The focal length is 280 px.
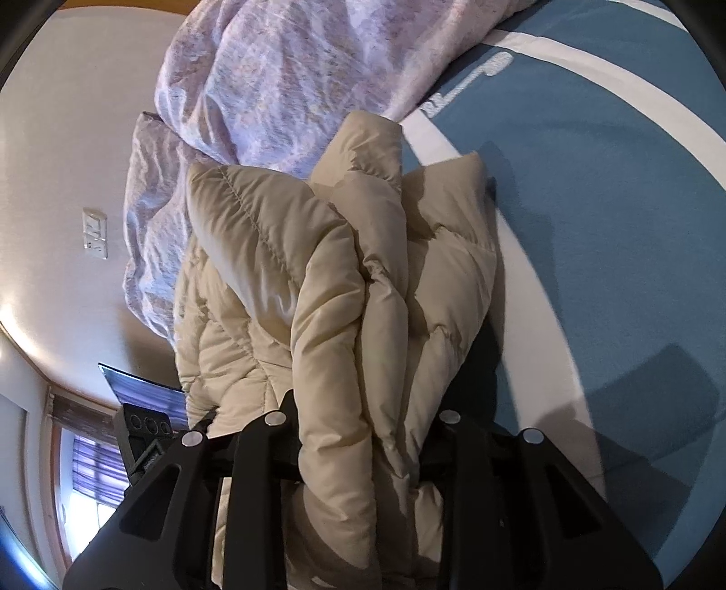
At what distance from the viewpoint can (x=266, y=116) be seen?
252 millimetres

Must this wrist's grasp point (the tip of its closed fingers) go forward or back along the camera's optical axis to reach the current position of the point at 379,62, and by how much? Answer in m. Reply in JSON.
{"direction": "forward", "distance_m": 0.069}

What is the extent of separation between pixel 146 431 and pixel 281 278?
0.943ft

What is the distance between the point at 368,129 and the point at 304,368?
11.0cm

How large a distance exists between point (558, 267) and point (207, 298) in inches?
7.08

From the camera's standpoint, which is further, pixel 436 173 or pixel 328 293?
pixel 436 173

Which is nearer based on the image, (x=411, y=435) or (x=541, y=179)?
(x=411, y=435)

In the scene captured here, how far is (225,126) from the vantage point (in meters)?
0.27

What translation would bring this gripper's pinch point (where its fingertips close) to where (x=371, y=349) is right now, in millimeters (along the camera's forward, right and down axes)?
(-49, 2, -20)

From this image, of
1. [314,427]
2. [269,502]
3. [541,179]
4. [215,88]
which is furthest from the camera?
[215,88]

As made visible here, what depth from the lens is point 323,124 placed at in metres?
0.26

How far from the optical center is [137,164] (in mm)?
327

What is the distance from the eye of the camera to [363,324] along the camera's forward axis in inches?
3.35

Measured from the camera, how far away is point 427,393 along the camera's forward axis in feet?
0.27

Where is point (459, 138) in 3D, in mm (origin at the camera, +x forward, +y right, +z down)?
(168, 69, -110)

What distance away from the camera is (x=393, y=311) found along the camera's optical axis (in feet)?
0.28

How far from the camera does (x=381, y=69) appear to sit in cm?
20.4

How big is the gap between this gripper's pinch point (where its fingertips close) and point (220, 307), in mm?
83

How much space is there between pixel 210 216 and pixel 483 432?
119 mm

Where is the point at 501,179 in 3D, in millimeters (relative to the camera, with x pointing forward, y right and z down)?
(132, 77, -63)

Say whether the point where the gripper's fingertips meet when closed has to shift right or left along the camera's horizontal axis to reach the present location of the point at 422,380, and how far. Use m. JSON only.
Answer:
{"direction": "right", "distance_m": 0.018}

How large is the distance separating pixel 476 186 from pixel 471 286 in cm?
5.4

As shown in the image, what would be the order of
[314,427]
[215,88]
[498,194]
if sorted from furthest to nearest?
[215,88] > [498,194] > [314,427]

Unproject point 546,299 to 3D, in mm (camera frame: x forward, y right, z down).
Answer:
(97, 76, 2)

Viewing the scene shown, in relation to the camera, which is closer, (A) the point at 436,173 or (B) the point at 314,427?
(B) the point at 314,427

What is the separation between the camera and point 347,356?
8.0 centimetres

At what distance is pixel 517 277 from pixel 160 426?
38.3 centimetres
